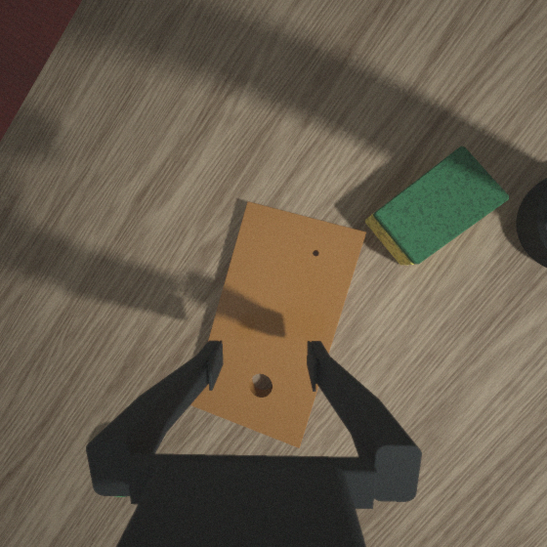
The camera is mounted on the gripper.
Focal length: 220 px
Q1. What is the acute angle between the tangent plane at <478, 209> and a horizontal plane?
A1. 0°

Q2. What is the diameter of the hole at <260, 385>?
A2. 0.023 metres

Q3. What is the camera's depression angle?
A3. 83°

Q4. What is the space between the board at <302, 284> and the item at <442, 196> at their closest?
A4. 0.009 metres

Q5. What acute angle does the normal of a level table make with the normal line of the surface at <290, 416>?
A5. 0°

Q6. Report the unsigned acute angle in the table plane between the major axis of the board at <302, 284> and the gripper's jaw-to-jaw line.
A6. 74°

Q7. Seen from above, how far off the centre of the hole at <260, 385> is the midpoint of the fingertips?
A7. 0.047 metres

